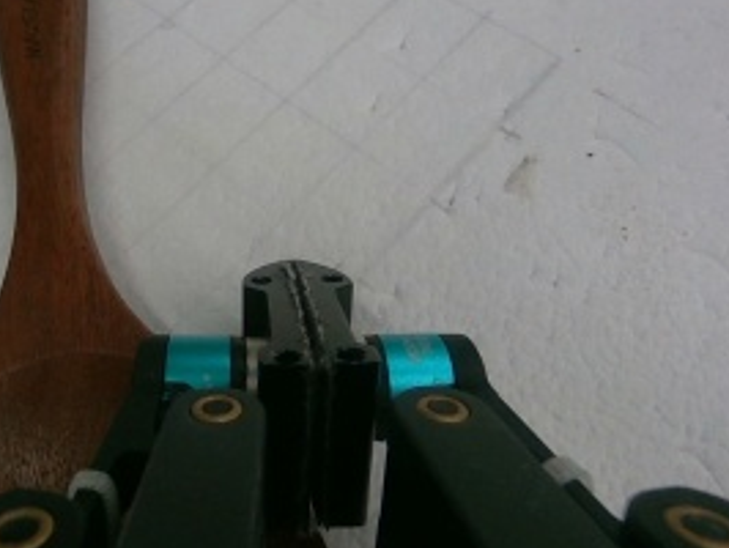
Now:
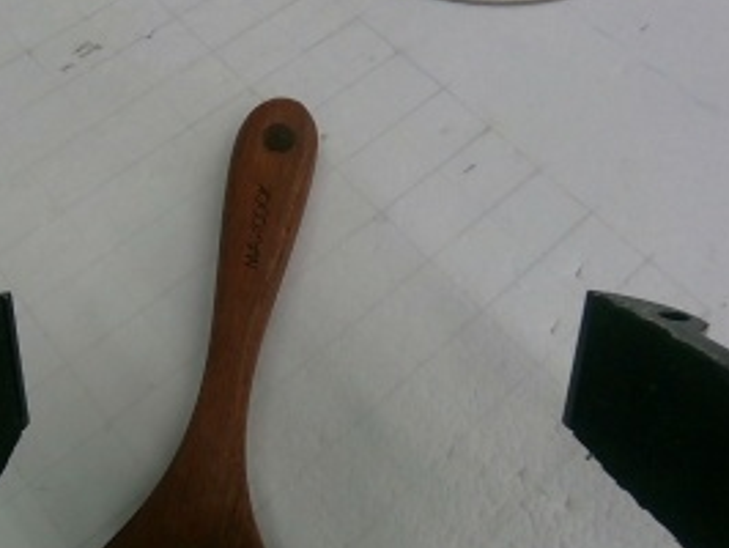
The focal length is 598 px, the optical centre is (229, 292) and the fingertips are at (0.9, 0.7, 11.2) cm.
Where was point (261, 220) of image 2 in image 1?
[33, 13]
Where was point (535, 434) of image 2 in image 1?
[354, 222]
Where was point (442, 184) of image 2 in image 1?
out of view
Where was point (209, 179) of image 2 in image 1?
out of view
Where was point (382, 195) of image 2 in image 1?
[168, 3]
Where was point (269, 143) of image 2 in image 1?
out of view
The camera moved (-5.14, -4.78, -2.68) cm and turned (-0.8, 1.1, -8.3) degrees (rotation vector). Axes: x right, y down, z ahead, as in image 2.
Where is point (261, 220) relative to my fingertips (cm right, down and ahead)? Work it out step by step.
Match in image 1: (33, 13)
Lens distortion: small
Corrected for the turn = (33, 13) rotated by (0.8, -1.1, 8.3) degrees = (62, -26)
Parallax in y = -26 - 220 = -246 px
Pixels from centre = -26 - 292 = -318 px
Depth = (focal length * move down - pixels from centre * move ahead) / parallax = (598 * (-4.78) - (-318) * (-2.68)) / (-246) = (-2858.44 - 852.24) / (-246) = -3710.68 / (-246) = 15.1 cm
Right of the camera = (x - centre x) * depth / focal length = (261 - 229) * 15.1 / 598 = 0.8 cm
Down from the camera = (y - centre y) * depth / focal length = (220 - 292) * 15.1 / 598 = -1.8 cm
Offset = (right, down, depth) - fingertips = (0.8, -1.8, 15.1) - (0.9, 0.7, 11.2) = (-0.1, -2.5, 3.9) cm
Would the fingertips close on that exact spot? no
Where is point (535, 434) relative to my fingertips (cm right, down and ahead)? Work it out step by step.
Match in image 1: (354, 222)
Lens distortion: small
Corrected for the turn = (354, 222) rotated by (0.8, -1.1, 8.3) degrees = (352, 232)
Parallax in y = 232 - 434 = -202 px
Pixels from centre = 232 - 292 = -60 px
Depth = (focal length * move down - pixels from centre * move ahead) / parallax = (598 * (-4.78) - (-60) * (-2.68)) / (-202) = (-2858.44 - 160.8) / (-202) = -3019.24 / (-202) = 14.9 cm
Right of the camera = (x - centre x) * depth / focal length = (535 - 229) * 14.9 / 598 = 7.6 cm
Down from the camera = (y - centre y) * depth / focal length = (434 - 292) * 14.9 / 598 = 3.5 cm
Offset = (right, down, depth) - fingertips = (7.6, 3.5, 14.9) - (0.9, 0.7, 11.2) = (6.7, 2.8, 3.7) cm
Would the fingertips close on that exact spot? no
